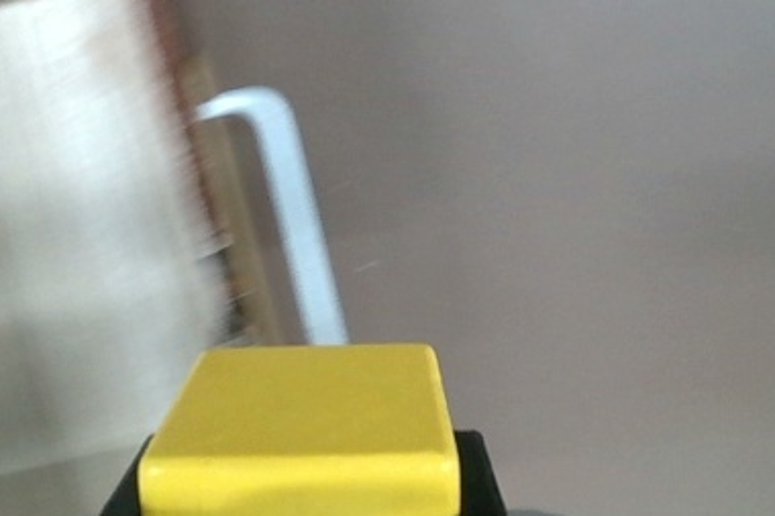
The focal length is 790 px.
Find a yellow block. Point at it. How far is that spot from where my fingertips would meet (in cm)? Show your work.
Where the fingertips would meet: pixel (314, 470), depth ≈ 16.4 cm
Yellow block: pixel (300, 476), depth ≈ 11.9 cm
Forward = object depth - fingertip depth = 11.9 - 16.4 = -4.5 cm
Right of the fingertips ≈ 0.1 cm
Down from the fingertips ≈ -1.5 cm
Total distance = √(forward² + right² + down²) = √((-4.5)² + 0.1² + (-1.5)²) = 4.7 cm
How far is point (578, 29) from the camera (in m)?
0.482
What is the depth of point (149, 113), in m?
0.374
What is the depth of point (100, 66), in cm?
36.9
